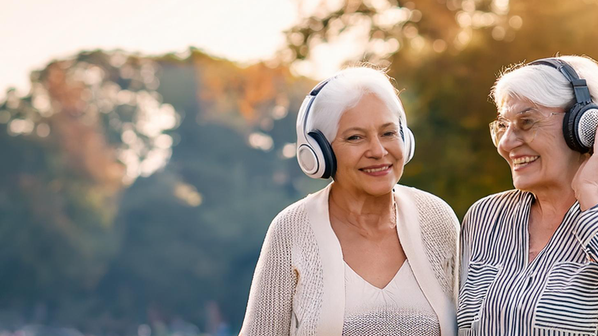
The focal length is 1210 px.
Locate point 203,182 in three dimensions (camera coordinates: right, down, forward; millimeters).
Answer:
(-5411, 831, 69200)

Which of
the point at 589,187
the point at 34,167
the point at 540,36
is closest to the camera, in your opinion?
the point at 589,187

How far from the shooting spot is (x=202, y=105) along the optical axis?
7066 cm

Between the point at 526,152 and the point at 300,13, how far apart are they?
16.3 metres

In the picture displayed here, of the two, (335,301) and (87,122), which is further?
(87,122)

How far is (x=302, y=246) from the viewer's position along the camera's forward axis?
347 centimetres

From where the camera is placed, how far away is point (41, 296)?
216ft

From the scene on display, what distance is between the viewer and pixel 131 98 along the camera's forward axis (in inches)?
2837

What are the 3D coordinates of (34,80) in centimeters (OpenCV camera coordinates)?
(-1435, -477, 6660)

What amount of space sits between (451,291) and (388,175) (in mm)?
390

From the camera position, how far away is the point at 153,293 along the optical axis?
2671 inches

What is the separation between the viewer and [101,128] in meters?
70.2

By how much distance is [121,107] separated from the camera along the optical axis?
71.4 metres

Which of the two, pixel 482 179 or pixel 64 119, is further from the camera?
pixel 64 119

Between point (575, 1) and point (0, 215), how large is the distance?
51549 mm

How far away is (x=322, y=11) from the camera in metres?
19.5

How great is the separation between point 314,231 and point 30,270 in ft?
205

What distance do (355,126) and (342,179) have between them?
17 centimetres

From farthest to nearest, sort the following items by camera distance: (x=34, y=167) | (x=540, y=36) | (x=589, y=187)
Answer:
(x=34, y=167) > (x=540, y=36) > (x=589, y=187)

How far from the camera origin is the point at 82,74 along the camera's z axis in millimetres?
70440

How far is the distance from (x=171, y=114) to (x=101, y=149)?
629cm

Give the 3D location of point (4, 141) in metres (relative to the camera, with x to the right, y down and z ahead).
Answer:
(-15.60, -1.43, 65.26)
